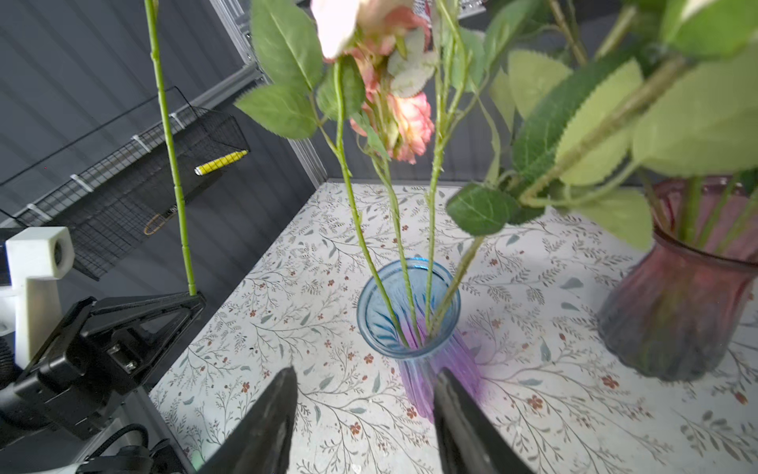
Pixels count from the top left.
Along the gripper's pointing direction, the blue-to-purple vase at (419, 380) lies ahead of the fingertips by 12.8 cm.
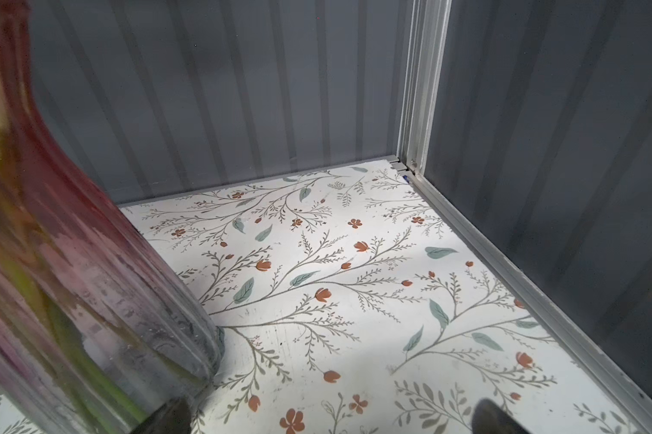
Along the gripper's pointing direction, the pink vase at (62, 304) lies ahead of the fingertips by 3.8 cm.
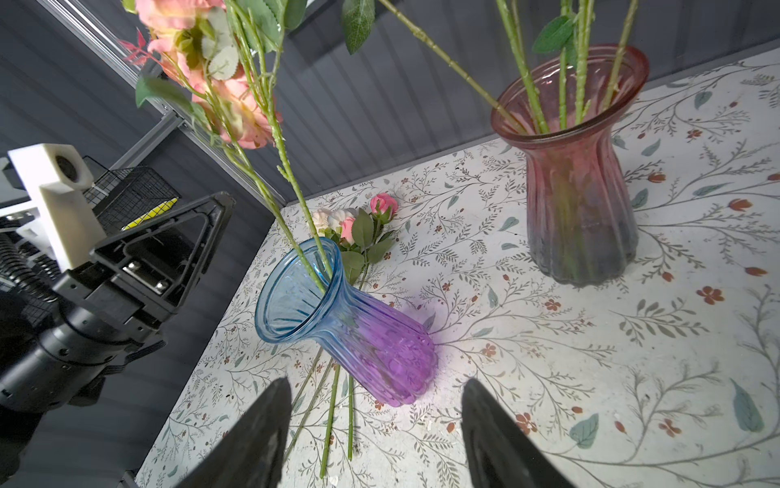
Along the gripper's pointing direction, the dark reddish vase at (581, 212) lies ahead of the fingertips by 16.6 cm.
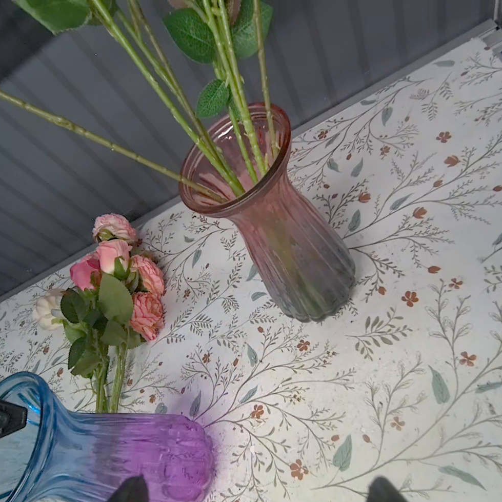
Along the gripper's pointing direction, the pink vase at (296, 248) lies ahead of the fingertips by 24.1 cm.
